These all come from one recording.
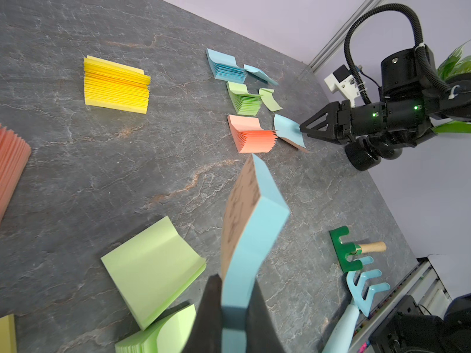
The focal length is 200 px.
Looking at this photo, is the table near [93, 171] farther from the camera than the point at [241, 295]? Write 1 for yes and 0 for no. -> 1
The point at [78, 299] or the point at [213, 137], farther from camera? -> point at [213, 137]
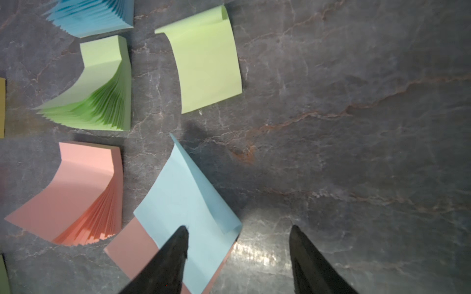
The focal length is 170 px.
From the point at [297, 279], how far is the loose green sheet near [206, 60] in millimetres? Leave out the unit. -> 139
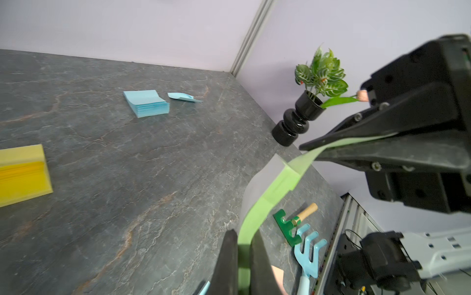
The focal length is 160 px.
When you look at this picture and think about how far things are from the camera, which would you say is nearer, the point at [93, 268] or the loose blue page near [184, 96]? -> point at [93, 268]
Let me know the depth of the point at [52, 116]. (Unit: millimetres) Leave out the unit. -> 292
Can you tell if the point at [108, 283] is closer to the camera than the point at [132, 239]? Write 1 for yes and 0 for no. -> 1
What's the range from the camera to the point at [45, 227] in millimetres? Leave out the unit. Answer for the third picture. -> 209
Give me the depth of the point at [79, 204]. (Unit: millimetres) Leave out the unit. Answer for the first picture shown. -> 203
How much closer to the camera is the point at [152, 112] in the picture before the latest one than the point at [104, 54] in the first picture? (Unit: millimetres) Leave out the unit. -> 153
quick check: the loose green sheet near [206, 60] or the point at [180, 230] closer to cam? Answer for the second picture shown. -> point at [180, 230]
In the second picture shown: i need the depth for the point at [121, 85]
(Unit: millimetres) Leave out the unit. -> 144
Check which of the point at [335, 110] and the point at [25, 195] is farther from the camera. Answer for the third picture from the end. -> point at [335, 110]
